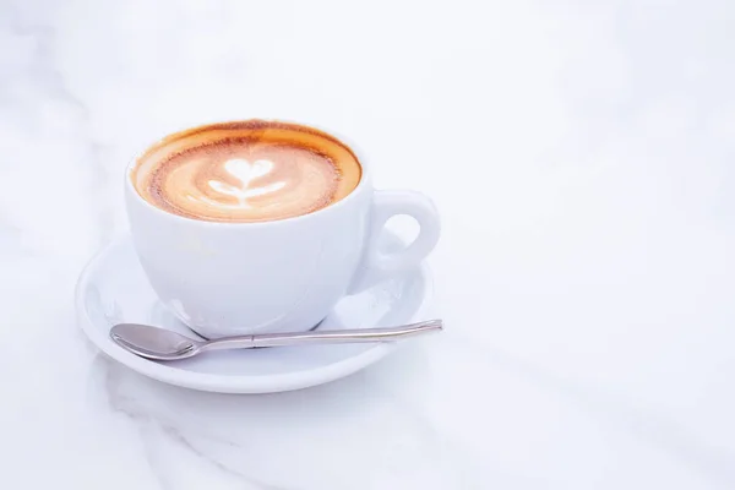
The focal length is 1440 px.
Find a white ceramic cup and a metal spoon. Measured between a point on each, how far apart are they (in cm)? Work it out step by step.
White ceramic cup: pixel (275, 259), depth ≈ 54.4 cm
Metal spoon: pixel (191, 347), depth ≈ 55.5 cm
Offset across the image ≈ 4.7 cm
Depth offset = 55.5 − 54.4 = 1.1 cm
Total distance = √(offset across the image² + depth offset²) = √(4.7² + 1.1²) = 4.8 cm
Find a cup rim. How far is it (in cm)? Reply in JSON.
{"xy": [265, 223], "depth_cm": 53.7}
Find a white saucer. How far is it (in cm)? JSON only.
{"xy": [240, 369], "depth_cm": 55.8}
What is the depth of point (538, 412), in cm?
55.2
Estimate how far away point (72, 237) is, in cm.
68.1
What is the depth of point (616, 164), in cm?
78.2
